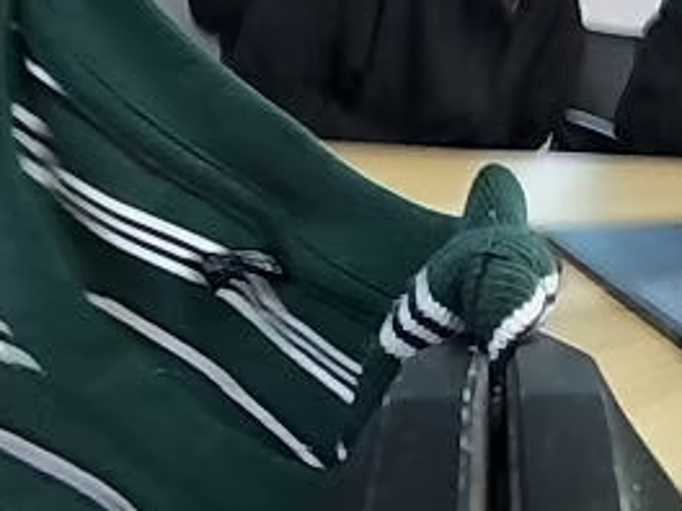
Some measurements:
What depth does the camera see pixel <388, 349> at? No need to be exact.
approx. 0.10m

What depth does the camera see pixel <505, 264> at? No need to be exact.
approx. 0.10m

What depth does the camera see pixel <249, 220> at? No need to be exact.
approx. 0.16m

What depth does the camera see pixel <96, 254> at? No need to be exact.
approx. 0.18m

